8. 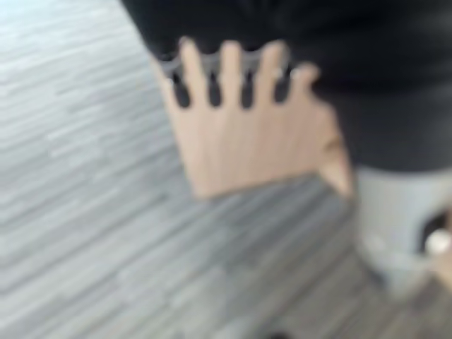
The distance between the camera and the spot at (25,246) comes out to 54.8cm.
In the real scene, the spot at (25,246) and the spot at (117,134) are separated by 39.3cm, point to point.
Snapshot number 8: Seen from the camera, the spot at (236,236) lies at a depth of 53.2cm.
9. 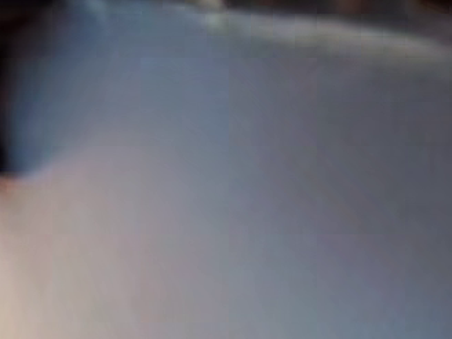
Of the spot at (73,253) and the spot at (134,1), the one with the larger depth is the spot at (73,253).
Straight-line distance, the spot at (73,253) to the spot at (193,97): 4.8cm.
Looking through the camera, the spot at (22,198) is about 9.4cm away.
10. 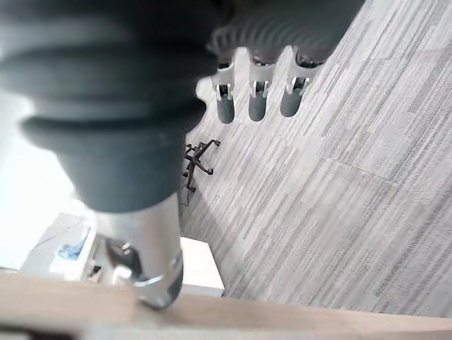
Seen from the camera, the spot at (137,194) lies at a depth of 6.4cm.
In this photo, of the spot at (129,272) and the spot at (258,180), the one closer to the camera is the spot at (129,272).
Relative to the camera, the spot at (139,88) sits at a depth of 5.0cm.
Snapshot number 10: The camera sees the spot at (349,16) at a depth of 7.0cm.
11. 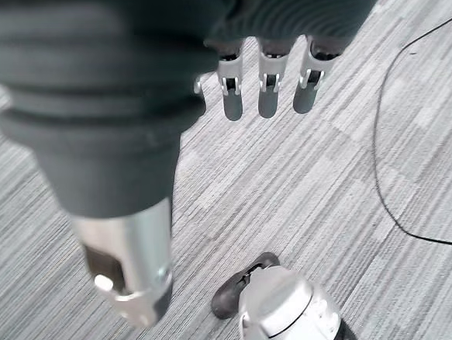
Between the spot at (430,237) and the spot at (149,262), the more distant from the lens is the spot at (430,237).
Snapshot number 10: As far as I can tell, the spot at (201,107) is 6.5cm from the camera.
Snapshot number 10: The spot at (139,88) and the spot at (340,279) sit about 88.0cm from each other.
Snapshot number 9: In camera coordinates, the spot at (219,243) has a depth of 6.6cm.
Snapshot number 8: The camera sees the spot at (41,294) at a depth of 48.8cm.
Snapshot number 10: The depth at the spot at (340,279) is 73.9cm.
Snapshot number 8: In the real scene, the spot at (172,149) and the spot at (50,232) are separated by 38.2cm, point to point.
